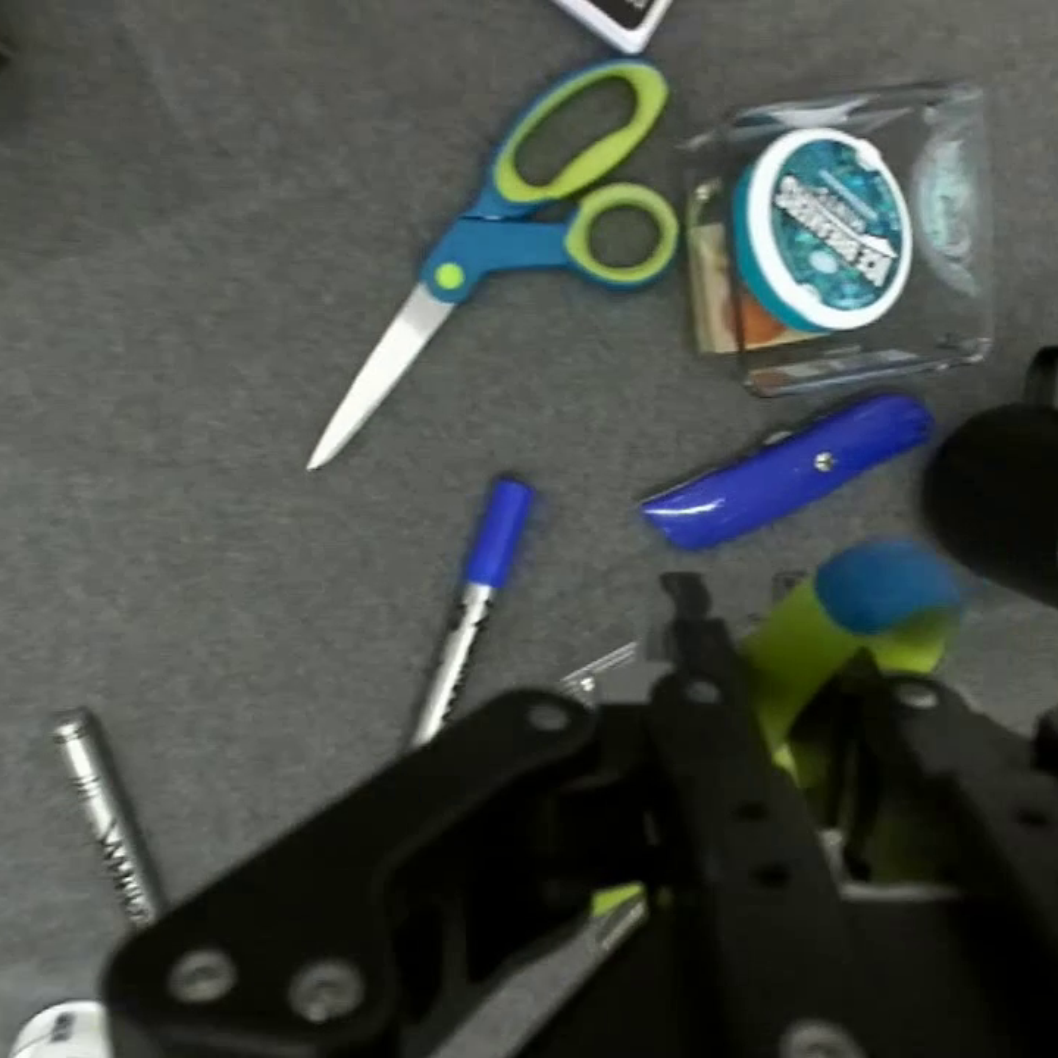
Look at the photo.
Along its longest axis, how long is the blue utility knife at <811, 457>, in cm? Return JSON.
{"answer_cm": 12.8}
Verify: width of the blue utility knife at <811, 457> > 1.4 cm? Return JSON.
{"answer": true}
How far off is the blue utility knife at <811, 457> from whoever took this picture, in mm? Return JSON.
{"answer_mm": 469}
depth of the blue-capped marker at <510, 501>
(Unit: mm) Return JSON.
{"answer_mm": 443}
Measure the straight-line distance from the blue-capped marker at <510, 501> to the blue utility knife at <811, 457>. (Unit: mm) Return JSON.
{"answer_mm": 134}
